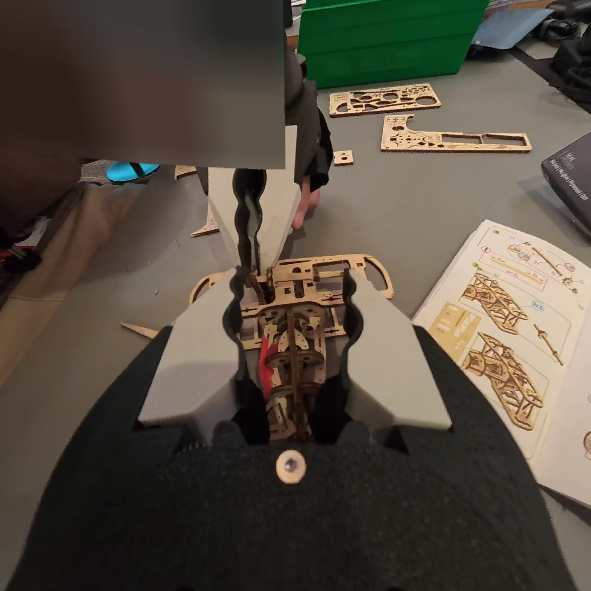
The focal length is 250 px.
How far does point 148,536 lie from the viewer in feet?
0.135

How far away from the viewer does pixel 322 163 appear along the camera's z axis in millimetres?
195

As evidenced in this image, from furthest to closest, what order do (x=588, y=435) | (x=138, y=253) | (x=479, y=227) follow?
(x=138, y=253), (x=479, y=227), (x=588, y=435)

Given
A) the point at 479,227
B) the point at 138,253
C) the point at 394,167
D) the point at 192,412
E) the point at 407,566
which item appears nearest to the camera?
the point at 407,566

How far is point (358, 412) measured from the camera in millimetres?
70

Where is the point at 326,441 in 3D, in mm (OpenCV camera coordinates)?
(18, 87, 148)

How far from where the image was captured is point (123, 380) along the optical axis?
7.1 cm

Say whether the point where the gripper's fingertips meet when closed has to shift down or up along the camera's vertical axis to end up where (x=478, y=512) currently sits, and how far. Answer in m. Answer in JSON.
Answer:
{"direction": "down", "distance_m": 0.053}

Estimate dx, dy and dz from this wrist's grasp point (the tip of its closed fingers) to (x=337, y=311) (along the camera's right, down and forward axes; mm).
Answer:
(33, 28, 38)

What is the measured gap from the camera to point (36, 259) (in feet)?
0.906

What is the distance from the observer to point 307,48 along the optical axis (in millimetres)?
417

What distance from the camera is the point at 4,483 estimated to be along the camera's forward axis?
0.510ft

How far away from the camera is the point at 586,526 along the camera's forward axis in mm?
118

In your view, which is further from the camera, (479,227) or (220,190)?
(479,227)

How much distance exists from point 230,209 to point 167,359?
113 millimetres

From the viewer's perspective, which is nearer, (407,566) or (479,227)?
(407,566)

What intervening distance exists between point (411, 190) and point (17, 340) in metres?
0.414

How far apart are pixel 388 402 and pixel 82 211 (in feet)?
1.413

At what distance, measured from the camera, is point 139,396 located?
6.7 centimetres

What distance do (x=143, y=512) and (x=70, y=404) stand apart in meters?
0.198

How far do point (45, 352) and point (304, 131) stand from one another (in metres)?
0.267

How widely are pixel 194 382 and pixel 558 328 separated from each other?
221mm

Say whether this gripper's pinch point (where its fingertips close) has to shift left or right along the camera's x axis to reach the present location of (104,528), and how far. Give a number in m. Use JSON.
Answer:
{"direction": "left", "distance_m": 0.031}

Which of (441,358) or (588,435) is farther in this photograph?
(588,435)

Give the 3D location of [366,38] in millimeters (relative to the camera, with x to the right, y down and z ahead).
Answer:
(115, -417, 403)

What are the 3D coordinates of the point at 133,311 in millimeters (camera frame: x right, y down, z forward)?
(-145, 15, 221)

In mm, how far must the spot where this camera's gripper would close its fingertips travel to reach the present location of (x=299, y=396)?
72
